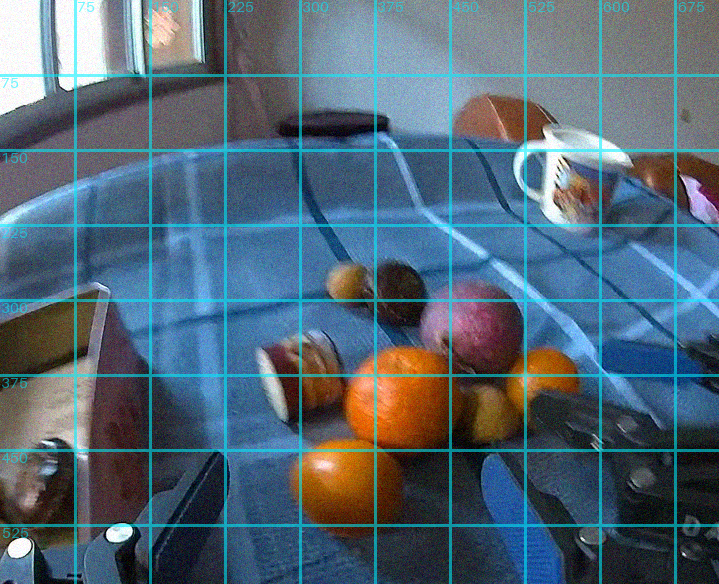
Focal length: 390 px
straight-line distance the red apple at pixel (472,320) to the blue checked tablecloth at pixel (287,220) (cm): 21
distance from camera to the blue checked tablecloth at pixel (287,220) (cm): 33
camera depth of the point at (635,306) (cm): 26
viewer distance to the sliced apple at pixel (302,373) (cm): 15
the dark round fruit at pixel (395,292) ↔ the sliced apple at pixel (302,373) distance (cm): 8
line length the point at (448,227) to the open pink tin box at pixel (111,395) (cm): 30
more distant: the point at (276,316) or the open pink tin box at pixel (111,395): point at (276,316)
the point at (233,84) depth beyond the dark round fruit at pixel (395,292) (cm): 184
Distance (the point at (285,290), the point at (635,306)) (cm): 28
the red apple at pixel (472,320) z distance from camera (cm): 17
